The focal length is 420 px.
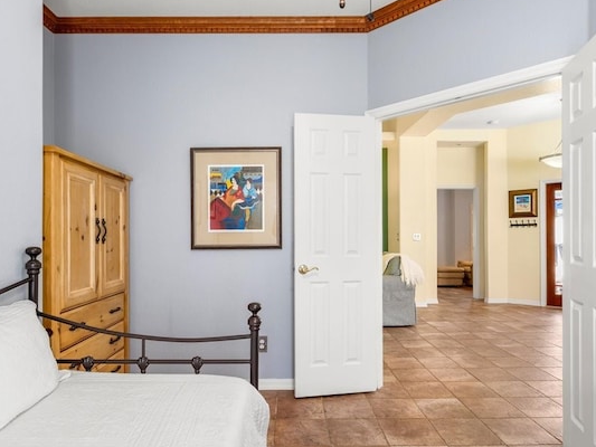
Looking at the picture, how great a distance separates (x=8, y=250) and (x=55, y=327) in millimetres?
453

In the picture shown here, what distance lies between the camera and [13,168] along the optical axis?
201 centimetres

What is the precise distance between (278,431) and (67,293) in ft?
4.98

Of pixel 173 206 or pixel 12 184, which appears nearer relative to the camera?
pixel 12 184

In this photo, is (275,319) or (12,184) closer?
(12,184)

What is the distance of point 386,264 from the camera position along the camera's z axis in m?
6.00

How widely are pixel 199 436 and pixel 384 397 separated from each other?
235cm

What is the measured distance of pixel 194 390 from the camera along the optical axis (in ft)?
5.17

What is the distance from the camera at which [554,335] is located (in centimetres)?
520

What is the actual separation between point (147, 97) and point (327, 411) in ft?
9.15

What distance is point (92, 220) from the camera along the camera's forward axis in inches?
103

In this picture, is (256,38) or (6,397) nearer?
(6,397)

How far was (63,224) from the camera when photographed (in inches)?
88.8

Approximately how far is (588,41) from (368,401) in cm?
262

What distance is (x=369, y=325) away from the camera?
132 inches

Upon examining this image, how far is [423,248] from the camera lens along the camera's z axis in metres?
7.47

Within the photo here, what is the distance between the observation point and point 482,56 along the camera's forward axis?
2.76m

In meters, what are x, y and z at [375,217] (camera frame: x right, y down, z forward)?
(0.61, -0.05, 3.37)

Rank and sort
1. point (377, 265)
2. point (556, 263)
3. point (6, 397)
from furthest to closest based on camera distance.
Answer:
point (556, 263) > point (377, 265) > point (6, 397)

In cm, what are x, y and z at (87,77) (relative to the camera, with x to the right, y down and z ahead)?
(-169, -117, 341)

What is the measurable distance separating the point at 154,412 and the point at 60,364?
45.8 inches

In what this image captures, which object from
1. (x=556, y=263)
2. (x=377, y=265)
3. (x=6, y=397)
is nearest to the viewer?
(x=6, y=397)

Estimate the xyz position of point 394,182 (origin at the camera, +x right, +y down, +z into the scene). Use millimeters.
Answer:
(1731, -731, 7646)
